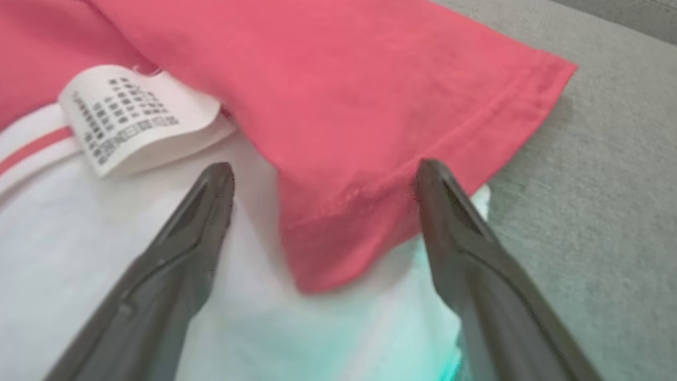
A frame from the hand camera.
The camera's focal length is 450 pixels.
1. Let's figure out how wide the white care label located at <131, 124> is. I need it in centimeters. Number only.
2.9
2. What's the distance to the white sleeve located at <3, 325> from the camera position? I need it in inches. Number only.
3.6
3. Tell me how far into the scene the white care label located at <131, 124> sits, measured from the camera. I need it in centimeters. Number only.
9.9
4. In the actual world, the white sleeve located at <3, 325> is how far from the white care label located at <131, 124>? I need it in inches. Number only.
1.9
